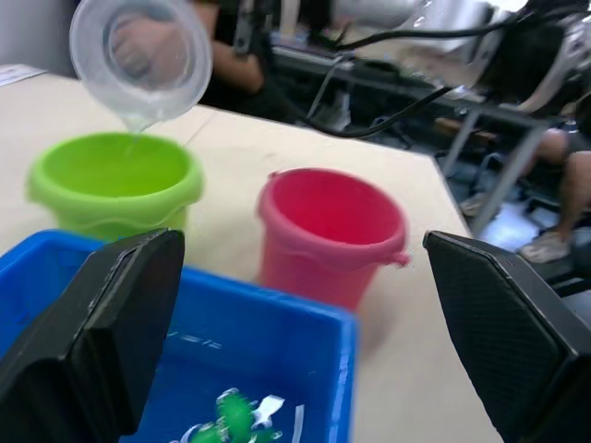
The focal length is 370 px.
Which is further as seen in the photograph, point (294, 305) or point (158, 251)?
point (294, 305)

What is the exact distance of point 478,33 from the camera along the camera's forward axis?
242 millimetres

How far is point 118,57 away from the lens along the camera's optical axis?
0.242 metres

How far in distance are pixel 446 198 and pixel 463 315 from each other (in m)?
0.468

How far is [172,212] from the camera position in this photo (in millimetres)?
242

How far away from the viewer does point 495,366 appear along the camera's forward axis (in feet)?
0.220

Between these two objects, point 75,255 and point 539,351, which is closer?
point 539,351

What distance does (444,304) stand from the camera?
8.7 centimetres

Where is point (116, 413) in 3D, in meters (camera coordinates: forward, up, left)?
(0.061, -0.032, 0.031)

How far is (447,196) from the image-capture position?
1.699ft

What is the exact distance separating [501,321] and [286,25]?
25.3 centimetres

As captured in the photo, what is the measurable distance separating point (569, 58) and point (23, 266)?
0.353 m

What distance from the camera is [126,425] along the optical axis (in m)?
0.063

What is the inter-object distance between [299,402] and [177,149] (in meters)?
0.202

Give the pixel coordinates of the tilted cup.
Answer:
(139, 57)

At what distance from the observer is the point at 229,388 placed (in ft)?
0.682

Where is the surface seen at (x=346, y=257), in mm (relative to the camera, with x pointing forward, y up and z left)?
(222, -22, -31)

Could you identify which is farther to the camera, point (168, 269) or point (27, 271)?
point (27, 271)
